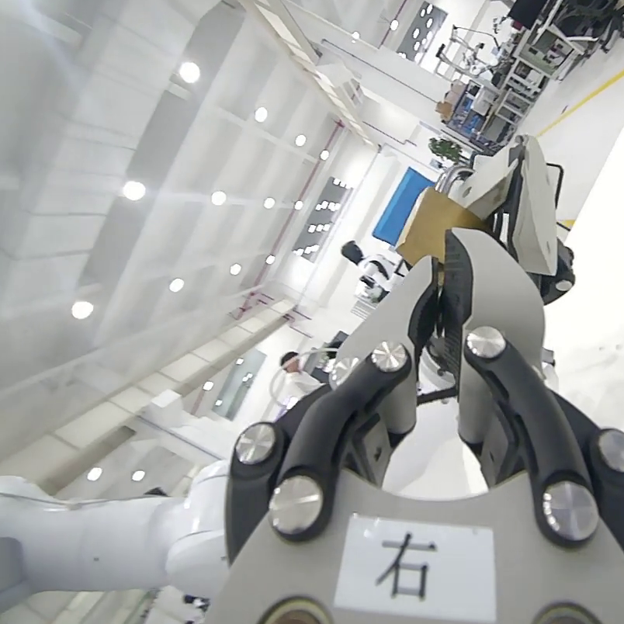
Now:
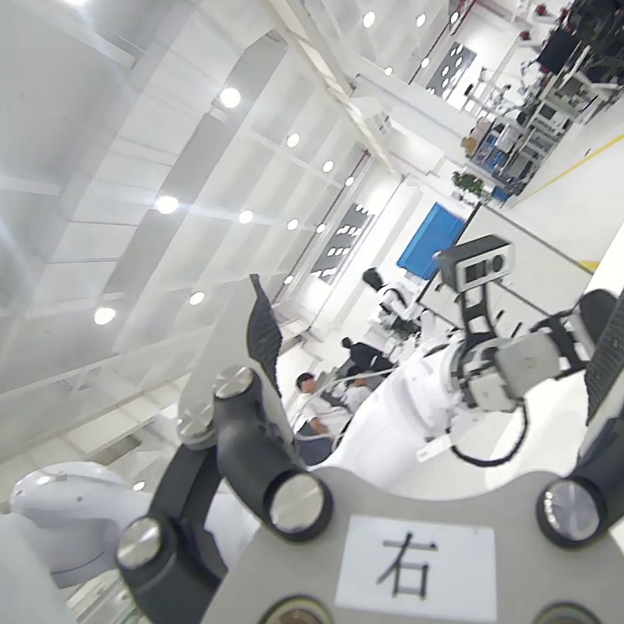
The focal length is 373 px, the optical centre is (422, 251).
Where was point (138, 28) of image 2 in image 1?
[81, 2]
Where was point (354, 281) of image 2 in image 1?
[337, 256]
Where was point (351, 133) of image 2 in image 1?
[321, 103]
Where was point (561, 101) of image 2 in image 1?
[536, 57]
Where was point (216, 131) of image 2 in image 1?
[177, 109]
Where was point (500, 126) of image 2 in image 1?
[475, 88]
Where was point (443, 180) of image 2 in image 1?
[420, 148]
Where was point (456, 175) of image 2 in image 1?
[433, 141]
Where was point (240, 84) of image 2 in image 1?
[199, 57]
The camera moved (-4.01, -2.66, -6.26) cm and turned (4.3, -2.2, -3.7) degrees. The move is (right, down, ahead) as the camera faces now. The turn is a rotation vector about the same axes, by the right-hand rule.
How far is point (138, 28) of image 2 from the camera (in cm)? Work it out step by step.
Same point in image 1: (81, 2)
Lens distortion: too large to triangulate
Estimated depth ≈ 263.1 cm
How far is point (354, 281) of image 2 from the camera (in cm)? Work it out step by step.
Same point in image 1: (337, 256)
Lens distortion: small
Without the rotation = (337, 256) rotated by (-4.3, 2.2, 3.7) degrees = (351, 279)
Shift in x = 351 - 354 = -3 px, too small to triangulate
Estimated depth ≈ 613.7 cm
